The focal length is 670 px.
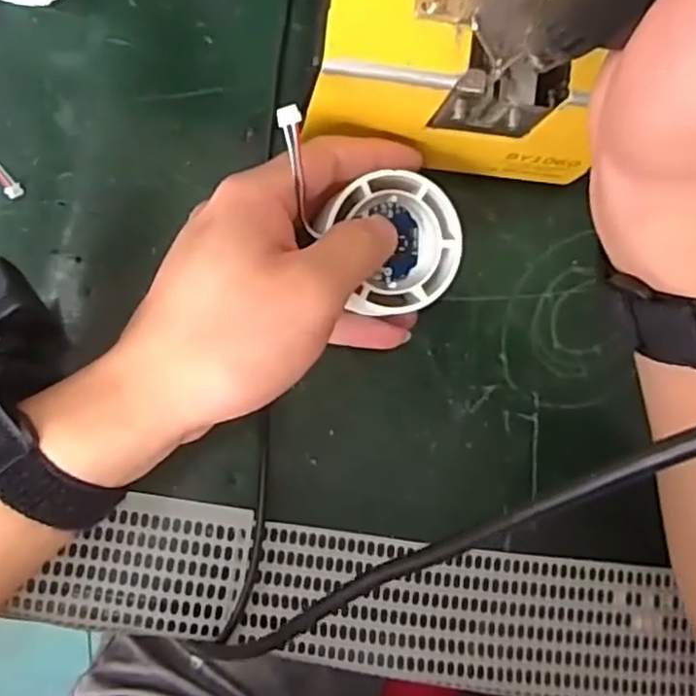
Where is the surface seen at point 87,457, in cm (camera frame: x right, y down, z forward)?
(-8.1, 3.4, 19.7)

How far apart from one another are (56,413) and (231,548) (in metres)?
0.104

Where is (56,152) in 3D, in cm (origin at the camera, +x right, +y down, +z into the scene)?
(-12.5, -8.4, 27.2)

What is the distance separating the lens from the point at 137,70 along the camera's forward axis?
0.932 ft

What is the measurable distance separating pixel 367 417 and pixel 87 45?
0.665ft

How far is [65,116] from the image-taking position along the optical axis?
0.274 meters

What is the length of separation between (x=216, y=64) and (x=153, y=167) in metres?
0.057

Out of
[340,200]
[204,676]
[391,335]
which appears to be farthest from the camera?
[204,676]

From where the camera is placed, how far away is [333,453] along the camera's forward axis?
28.7 cm

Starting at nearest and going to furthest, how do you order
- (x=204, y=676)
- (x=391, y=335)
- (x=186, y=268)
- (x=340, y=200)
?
1. (x=186, y=268)
2. (x=340, y=200)
3. (x=391, y=335)
4. (x=204, y=676)

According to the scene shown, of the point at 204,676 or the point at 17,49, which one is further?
the point at 204,676

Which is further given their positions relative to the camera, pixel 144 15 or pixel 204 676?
pixel 204 676

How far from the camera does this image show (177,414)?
0.201 meters

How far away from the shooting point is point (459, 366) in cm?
30.2

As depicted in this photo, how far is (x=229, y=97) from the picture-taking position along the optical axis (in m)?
0.296

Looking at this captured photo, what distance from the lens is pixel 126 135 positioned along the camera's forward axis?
279 millimetres

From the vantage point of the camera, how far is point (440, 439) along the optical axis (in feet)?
0.971

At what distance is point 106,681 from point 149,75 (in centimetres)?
38.6

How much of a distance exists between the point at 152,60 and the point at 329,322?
158mm

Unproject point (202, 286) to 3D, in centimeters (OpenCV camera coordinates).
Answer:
(-4.6, -1.9, 20.4)

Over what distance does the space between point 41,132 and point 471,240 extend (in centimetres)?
19.3

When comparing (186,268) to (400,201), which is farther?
(400,201)

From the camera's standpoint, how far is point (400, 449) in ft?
0.959
